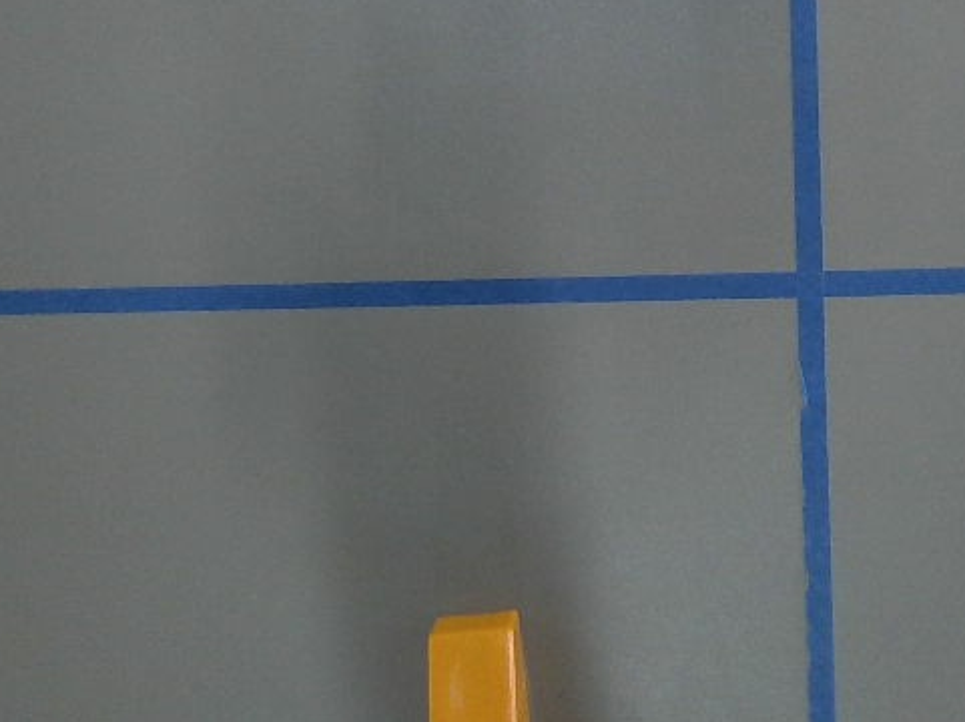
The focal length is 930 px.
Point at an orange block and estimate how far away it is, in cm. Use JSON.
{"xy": [476, 650], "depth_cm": 33.2}
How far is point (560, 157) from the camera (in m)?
0.36
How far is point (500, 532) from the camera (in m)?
0.35
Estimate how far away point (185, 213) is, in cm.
36.4
